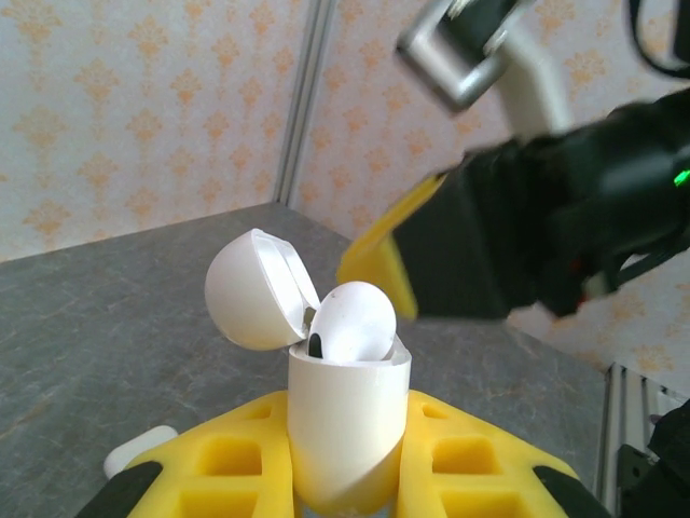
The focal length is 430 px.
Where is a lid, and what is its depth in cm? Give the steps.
Pixel: (260, 290)
Edge pixels: (233, 242), (285, 346)
Apparent size = sqrt((285 - 233)**2 + (346 - 242)**2) = 116 px
Real size ~ 1.9 cm
Distance = focal length * real size / apparent size = 430 * 1.9 / 116 = 7.0 cm
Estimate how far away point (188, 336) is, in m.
0.501
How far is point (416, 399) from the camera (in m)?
0.082
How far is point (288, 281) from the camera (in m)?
0.073
